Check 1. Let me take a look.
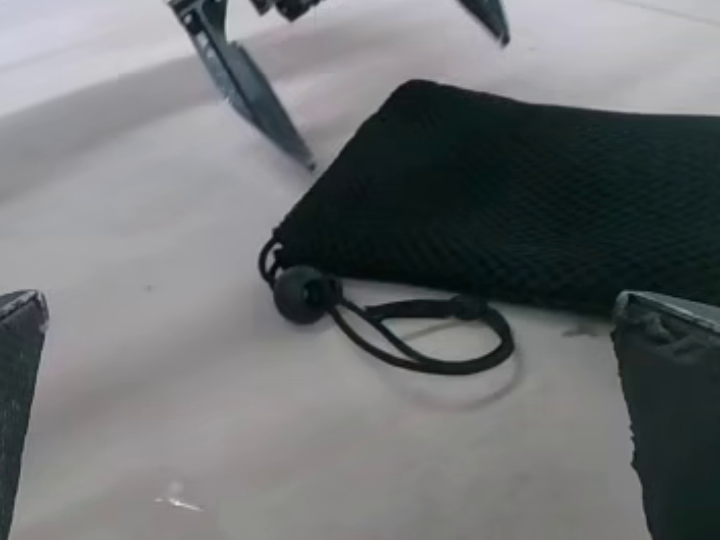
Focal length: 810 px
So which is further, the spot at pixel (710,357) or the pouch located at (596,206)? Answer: the pouch located at (596,206)
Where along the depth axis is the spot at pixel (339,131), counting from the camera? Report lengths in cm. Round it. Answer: 31 cm
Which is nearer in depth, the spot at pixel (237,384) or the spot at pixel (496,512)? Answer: the spot at pixel (496,512)
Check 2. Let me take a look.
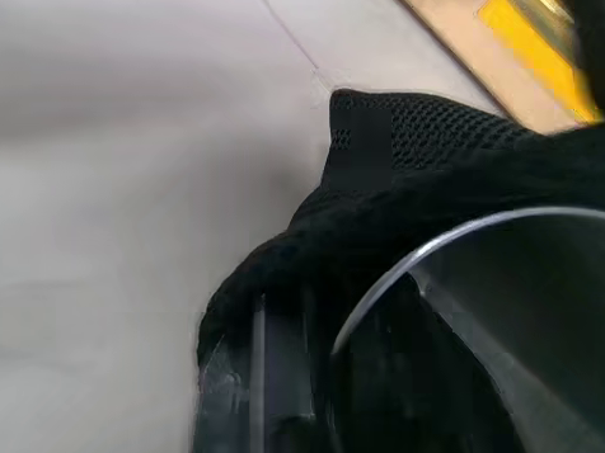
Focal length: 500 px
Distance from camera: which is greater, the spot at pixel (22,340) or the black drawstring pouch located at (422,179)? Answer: the spot at pixel (22,340)
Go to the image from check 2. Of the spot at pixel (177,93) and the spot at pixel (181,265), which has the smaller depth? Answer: the spot at pixel (181,265)
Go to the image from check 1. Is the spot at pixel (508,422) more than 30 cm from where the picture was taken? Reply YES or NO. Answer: NO
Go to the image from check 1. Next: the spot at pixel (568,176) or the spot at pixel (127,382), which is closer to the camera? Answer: the spot at pixel (127,382)
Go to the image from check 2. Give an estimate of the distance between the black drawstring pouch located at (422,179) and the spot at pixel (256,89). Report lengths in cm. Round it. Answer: 15 cm
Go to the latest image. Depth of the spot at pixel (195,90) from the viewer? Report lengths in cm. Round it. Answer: 18 cm
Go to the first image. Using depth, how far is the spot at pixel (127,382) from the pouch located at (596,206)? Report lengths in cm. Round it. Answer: 14 cm
